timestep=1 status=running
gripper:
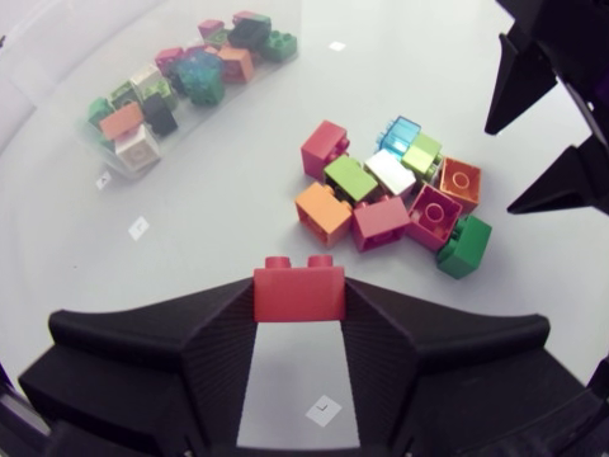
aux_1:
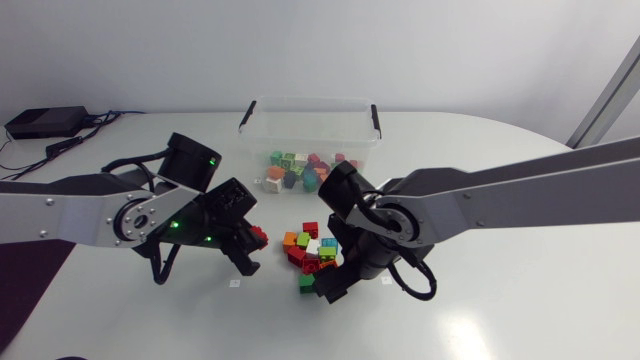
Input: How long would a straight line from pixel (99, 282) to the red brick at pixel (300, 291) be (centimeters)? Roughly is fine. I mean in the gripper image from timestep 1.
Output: 20 cm
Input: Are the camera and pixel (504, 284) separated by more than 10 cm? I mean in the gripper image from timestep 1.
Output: yes
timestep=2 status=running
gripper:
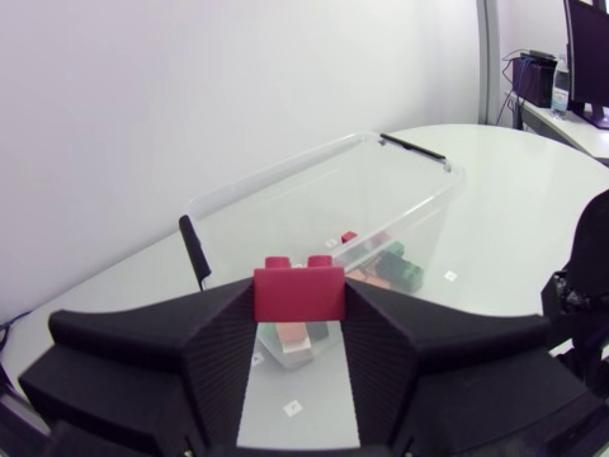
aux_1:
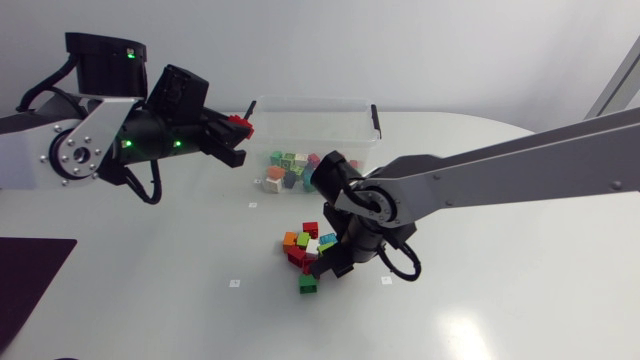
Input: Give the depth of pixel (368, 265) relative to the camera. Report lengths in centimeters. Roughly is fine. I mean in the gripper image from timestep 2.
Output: 27 cm
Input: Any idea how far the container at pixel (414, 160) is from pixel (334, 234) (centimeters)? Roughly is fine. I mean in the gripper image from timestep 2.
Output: 18 cm
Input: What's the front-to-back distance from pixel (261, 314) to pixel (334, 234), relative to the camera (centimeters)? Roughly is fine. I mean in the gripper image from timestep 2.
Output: 35 cm
